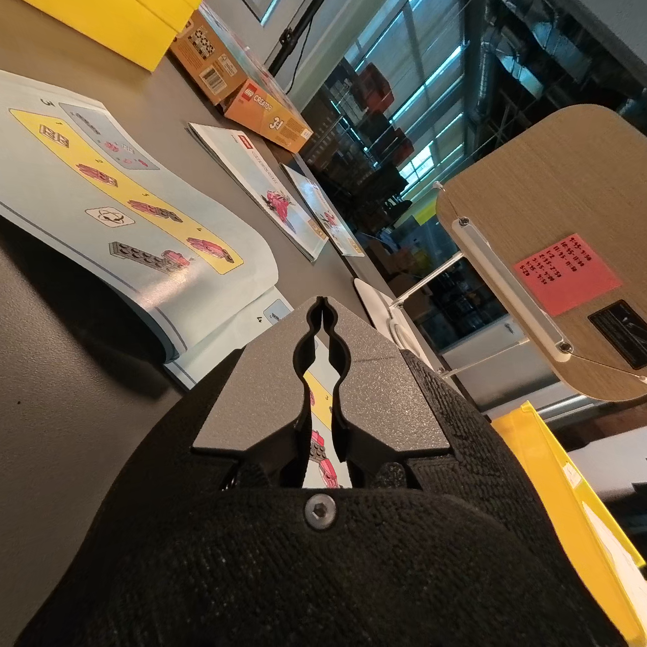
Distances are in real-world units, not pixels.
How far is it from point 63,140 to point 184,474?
0.21m

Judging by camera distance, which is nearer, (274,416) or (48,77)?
(274,416)

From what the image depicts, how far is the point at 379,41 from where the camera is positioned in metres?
3.44

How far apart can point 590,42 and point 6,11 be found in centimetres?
402.2

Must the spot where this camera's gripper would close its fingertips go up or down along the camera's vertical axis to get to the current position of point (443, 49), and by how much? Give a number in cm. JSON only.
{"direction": "up", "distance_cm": 411.8}

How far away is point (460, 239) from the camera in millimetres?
368

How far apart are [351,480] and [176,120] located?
1.216 feet

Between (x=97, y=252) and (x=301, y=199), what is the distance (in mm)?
384

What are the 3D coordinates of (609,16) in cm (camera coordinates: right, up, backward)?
(192.2, 206.3, -182.5)

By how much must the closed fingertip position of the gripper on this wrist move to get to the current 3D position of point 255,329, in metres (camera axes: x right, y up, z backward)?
(-0.048, -0.018, -0.041)

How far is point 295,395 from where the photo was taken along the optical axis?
0.257 ft

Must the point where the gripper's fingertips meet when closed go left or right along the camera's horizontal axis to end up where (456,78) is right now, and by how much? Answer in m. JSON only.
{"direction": "right", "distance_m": 2.303}

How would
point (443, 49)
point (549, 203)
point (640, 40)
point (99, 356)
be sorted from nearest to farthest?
point (99, 356) < point (549, 203) < point (640, 40) < point (443, 49)

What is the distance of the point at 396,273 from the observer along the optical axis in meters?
2.96

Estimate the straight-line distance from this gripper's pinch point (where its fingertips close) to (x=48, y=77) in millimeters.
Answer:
239

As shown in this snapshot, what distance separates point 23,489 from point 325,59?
3944 mm

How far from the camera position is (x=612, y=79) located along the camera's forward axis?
8.002 feet

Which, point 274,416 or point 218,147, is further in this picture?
point 218,147

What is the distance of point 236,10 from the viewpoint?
2.42 metres

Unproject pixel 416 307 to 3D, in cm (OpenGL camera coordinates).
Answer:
(95.1, 16.0, -278.0)

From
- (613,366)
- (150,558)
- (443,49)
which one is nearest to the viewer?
(150,558)

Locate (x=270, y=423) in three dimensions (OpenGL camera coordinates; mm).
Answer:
(-14, -26, -71)

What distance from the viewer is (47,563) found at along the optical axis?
7.7 cm

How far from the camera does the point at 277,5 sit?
2547 mm

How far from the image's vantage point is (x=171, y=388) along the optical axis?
0.13 metres

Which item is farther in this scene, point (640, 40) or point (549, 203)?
point (640, 40)

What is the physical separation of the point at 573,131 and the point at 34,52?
1.805 ft
